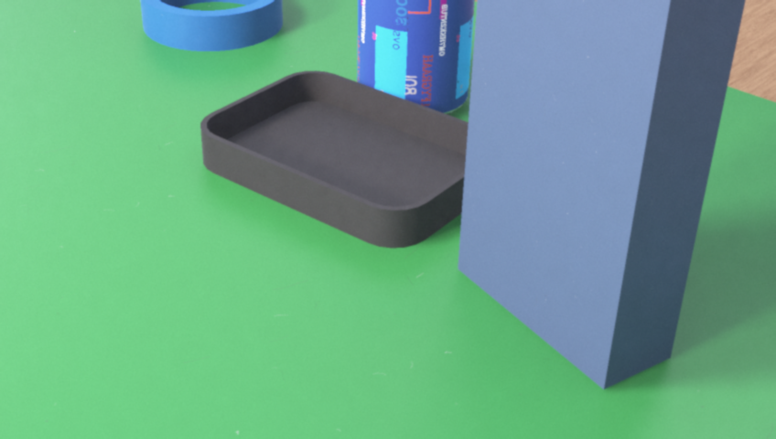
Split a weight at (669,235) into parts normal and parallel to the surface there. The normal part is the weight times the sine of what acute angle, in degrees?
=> 0
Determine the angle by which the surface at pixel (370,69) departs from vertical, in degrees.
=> 0
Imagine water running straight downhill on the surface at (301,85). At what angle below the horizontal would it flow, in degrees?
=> 90
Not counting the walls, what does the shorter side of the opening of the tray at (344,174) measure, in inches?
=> 4
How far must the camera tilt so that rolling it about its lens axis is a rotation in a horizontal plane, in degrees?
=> 57
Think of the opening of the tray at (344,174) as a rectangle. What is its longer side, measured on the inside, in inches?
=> 5
